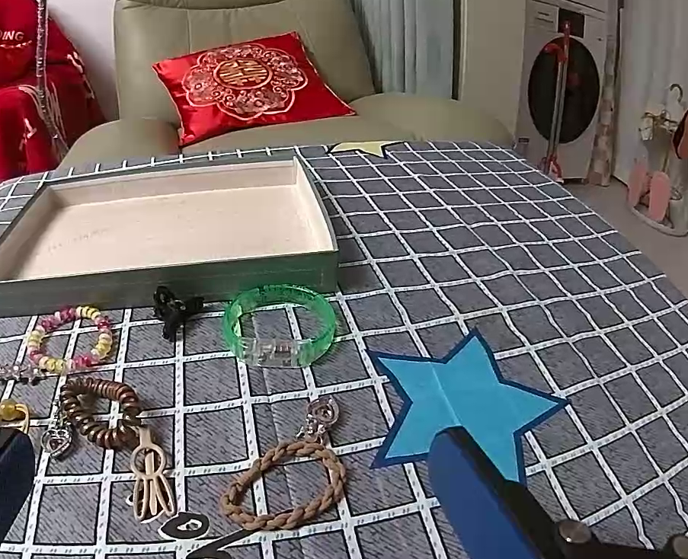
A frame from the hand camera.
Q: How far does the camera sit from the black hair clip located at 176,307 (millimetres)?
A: 305 mm
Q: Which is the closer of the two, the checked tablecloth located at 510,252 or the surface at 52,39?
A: the checked tablecloth located at 510,252
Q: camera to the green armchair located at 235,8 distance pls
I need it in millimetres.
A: 1246 mm
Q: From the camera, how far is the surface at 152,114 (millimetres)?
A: 1180 mm
